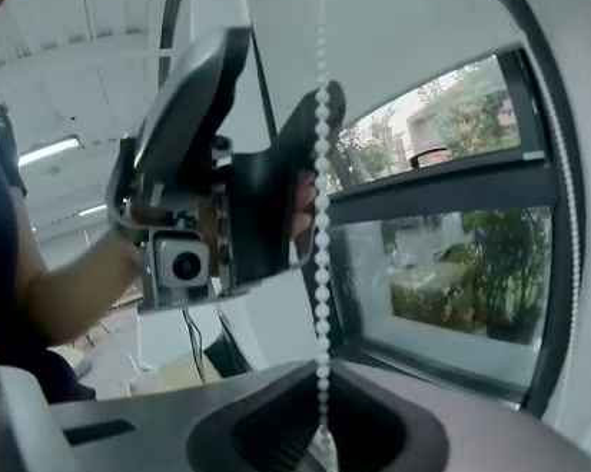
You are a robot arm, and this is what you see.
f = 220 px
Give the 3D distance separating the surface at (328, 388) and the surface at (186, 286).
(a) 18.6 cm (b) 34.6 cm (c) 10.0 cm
(c)
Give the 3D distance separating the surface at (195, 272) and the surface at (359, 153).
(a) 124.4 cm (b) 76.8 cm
(b)
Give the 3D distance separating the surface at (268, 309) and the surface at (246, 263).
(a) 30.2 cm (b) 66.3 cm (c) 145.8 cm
(b)
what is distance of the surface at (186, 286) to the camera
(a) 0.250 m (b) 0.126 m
(b)
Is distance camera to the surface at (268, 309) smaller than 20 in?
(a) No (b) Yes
(a)
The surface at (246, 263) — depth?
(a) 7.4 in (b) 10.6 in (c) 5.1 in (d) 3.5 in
(c)
